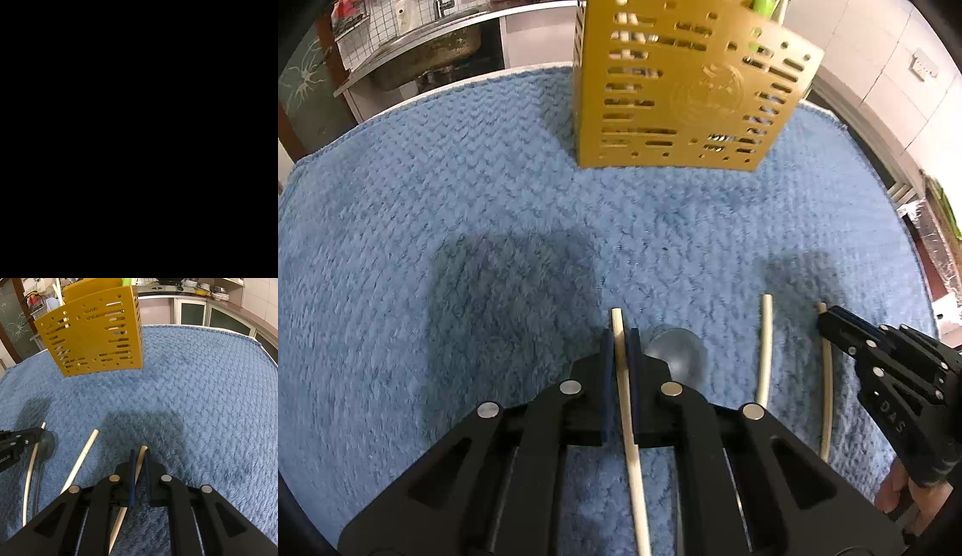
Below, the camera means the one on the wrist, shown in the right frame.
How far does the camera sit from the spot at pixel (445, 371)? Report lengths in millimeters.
109 mm
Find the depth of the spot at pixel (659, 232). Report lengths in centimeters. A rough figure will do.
16 cm
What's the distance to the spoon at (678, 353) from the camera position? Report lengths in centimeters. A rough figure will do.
12 cm
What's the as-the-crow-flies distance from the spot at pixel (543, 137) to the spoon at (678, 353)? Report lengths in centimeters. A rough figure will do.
18 cm
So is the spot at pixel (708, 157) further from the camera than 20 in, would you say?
No
